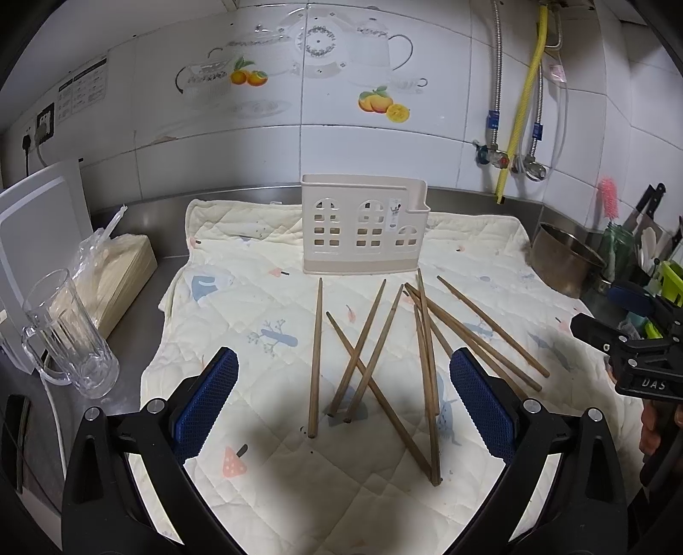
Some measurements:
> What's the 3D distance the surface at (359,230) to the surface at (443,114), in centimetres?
Approx. 31.0 cm.
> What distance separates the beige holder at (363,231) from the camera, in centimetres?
Approx. 37.3 cm.
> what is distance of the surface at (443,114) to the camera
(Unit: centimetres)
Approx. 41.9 cm.
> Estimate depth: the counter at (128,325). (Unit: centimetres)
Approx. 28.3 cm.
